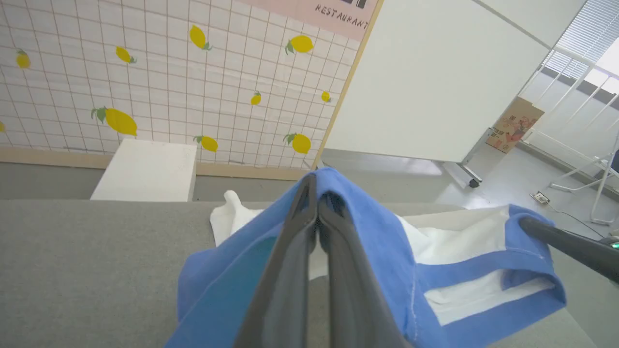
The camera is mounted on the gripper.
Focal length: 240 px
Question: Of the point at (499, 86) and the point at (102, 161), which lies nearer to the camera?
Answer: The point at (102, 161)

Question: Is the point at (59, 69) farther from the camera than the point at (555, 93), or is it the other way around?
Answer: The point at (555, 93)

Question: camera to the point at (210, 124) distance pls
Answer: 80.2 centimetres

